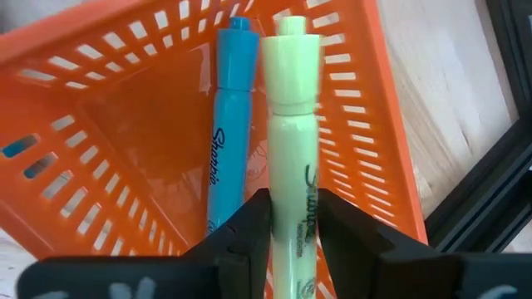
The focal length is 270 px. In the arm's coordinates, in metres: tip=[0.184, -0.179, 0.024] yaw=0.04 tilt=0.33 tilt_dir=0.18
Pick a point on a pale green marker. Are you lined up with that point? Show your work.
Pale green marker: pixel (293, 142)
Where the gripper would land: (292, 197)
Gap right in the picture ≈ -0.007 m
Gap up in the picture ≈ 0.027 m
Picture right, in the arm's axes = (cos(yaw), sin(yaw)) = (cos(0.04), sin(0.04)) = (0.999, 0.040)
Picture up, in the arm's axes = (-sin(yaw), cos(yaw)) = (-0.040, 0.999)
Move = gap right × picture right + gap up × picture up = -0.007 × (0.999, 0.040) + 0.027 × (-0.040, 0.999) = (-0.008, 0.027) m
New position = tip + move = (0.184, -0.179) + (-0.008, 0.027) = (0.176, -0.152) m
Length of the move = √((-0.008)² + 0.027²) = 0.028 m
Lined up (within 0.02 m)? 0.028 ≥ 0.02, so no
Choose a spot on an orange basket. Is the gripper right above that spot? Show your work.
Orange basket: pixel (116, 108)
Where the gripper would land: (292, 197)
Gap right in the picture ≈ -0.065 m
Gap up in the picture ≈ 0.034 m
Picture right, in the arm's axes = (cos(yaw), sin(yaw)) = (cos(0.04), sin(0.04)) = (0.999, 0.040)
Picture up, in the arm's axes = (-sin(yaw), cos(yaw)) = (-0.040, 0.999)
Move = gap right × picture right + gap up × picture up = -0.065 × (0.999, 0.040) + 0.034 × (-0.040, 0.999) = (-0.066, 0.031) m
New position = tip + move = (0.184, -0.179) + (-0.066, 0.031) = (0.118, -0.148) m
Length of the move = √((-0.066)² + 0.031²) = 0.073 m
Lined up (within 0.02 m)? 0.073 ≥ 0.02, so no
